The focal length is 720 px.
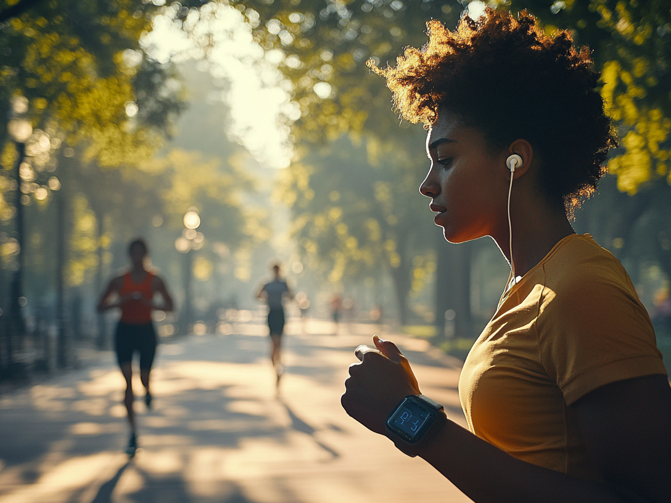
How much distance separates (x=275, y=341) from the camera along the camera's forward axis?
11.8 meters

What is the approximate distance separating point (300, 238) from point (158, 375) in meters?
27.8

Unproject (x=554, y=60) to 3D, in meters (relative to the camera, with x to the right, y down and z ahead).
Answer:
(0.52, -0.45, 1.69)

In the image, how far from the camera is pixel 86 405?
408 inches

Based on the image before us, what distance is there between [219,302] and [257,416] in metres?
27.5

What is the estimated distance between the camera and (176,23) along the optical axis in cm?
1617

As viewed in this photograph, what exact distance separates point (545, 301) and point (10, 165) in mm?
27075

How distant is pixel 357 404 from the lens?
1.58m

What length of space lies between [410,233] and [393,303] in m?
36.8

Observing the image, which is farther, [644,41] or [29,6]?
[29,6]

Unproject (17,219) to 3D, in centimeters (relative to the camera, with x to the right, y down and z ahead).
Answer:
(-698, -71, 1593)

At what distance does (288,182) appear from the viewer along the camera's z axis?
40.0 m

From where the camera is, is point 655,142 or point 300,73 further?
point 300,73

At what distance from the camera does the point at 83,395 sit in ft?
37.6

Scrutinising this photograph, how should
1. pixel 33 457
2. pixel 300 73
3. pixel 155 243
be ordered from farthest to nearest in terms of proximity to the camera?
pixel 155 243
pixel 300 73
pixel 33 457

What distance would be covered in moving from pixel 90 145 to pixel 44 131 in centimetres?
492

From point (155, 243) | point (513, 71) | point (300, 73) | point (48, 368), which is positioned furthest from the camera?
point (155, 243)

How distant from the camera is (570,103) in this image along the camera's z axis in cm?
166

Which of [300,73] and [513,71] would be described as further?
[300,73]

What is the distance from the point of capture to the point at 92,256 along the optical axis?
4497cm

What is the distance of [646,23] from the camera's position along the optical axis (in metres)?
7.33

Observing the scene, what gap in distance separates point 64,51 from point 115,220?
22.3m

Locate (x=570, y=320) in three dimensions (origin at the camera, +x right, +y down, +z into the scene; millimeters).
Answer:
(428, 127, 1295)
